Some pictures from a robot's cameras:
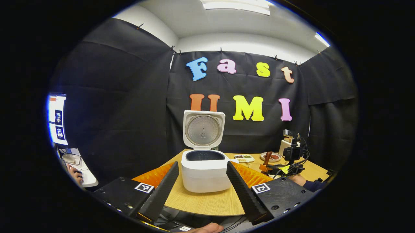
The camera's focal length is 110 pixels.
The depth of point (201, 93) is 112 cm.
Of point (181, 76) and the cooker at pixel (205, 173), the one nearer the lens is the cooker at pixel (205, 173).
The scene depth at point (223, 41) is 130 cm.
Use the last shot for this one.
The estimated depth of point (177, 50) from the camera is 113 cm.
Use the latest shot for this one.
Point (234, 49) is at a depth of 110 cm.
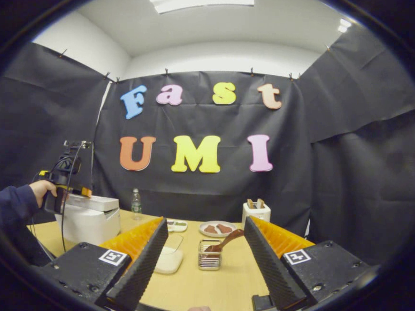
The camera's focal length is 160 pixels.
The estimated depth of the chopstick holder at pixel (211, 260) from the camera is 37 cm.
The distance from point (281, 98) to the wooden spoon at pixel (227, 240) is 129 cm.
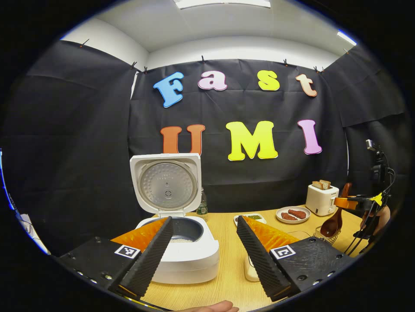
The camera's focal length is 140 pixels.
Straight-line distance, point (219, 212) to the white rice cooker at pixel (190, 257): 76 cm.
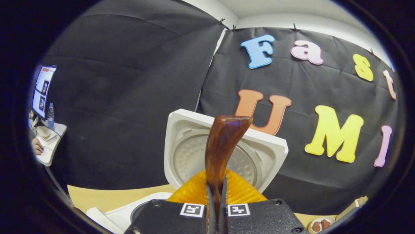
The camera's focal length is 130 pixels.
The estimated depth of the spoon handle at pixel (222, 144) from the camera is 8 cm.
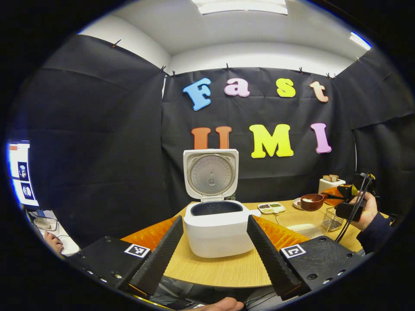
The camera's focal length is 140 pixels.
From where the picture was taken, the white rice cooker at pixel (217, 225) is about 30 cm away.
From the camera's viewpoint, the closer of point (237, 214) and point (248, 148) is point (237, 214).
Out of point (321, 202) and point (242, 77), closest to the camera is point (321, 202).
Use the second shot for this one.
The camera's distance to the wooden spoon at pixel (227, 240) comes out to 37 cm.
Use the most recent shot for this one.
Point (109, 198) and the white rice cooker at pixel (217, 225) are 75 cm apart.
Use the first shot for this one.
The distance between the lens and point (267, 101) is 104 cm.
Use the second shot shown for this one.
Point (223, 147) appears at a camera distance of 112 cm.
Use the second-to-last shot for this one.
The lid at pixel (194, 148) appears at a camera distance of 19 cm.
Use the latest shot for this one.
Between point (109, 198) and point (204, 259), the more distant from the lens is point (109, 198).
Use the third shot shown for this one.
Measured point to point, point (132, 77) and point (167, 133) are 72 cm apart.
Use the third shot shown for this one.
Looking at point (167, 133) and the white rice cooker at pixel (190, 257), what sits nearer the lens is the white rice cooker at pixel (190, 257).
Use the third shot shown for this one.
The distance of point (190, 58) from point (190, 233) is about 166 cm.
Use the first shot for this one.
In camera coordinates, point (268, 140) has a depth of 100 cm.
